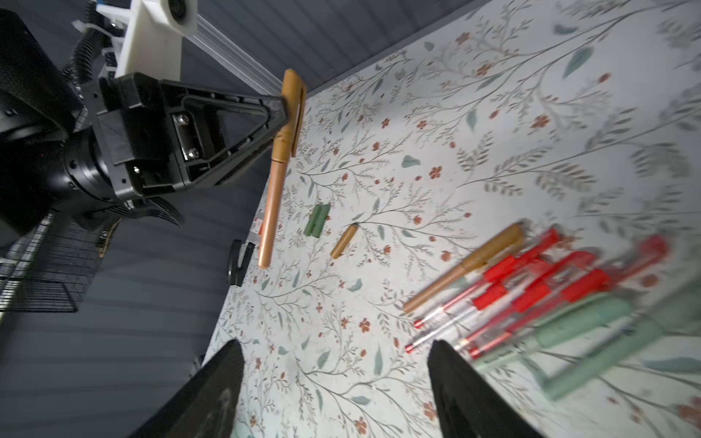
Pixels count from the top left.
* **true distance the spot at (61, 185) to the spot at (620, 98) (m):** 0.429
* **true distance the spot at (394, 175) to the spot at (528, 229) (m):** 0.176
* **true distance the spot at (517, 297) to the spot at (554, 97) (m):** 0.184
* **camera range to the spot at (554, 97) (m):** 0.238
* **farther object (the spot at (61, 185) | the spot at (394, 175)):** spot at (394, 175)
* **the spot at (445, 18) camera range (m):** 0.399
* **depth to the spot at (517, 297) (m):** 0.204
